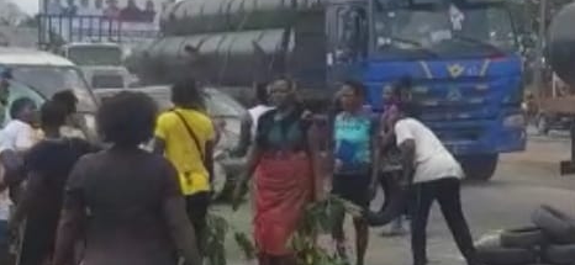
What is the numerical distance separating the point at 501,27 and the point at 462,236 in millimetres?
9681

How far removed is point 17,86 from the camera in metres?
16.9

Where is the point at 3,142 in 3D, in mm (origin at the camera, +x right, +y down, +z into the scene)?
(-1872, 65, 11286)

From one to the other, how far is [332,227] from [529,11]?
34406 mm

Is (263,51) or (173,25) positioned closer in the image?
(263,51)

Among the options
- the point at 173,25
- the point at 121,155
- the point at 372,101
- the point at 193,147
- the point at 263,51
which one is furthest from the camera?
the point at 173,25

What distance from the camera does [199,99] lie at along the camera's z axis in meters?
11.3

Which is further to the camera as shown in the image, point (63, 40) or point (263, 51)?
point (63, 40)

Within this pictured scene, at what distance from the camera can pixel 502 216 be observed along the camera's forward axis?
18.5 metres

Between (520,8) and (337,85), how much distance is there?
27028mm

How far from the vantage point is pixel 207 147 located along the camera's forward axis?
11.4m

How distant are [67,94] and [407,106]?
181 inches

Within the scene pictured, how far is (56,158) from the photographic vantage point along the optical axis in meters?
10.5

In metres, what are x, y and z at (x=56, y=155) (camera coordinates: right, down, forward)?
(-1.42, 0.14, 10.49)

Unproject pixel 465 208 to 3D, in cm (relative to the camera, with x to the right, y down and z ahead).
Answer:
(208, 89, 1956)

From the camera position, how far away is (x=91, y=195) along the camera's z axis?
22.7ft

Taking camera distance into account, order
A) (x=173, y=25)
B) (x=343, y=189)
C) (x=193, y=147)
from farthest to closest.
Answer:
(x=173, y=25) > (x=343, y=189) > (x=193, y=147)

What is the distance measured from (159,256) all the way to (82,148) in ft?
12.6

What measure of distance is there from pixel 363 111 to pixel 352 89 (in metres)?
0.27

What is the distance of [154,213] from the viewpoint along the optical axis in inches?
271

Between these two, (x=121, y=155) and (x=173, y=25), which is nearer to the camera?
(x=121, y=155)

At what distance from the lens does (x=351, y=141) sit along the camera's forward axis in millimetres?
13178

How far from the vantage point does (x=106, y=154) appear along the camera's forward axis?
703cm
